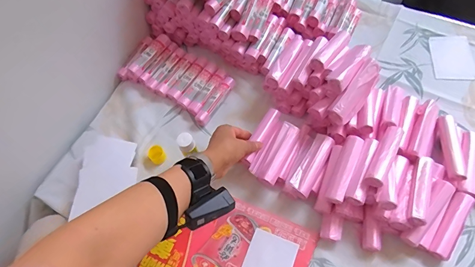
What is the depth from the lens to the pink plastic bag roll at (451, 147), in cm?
59.2
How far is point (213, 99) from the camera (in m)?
0.690
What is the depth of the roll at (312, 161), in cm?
60.9
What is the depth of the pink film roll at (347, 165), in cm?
57.4
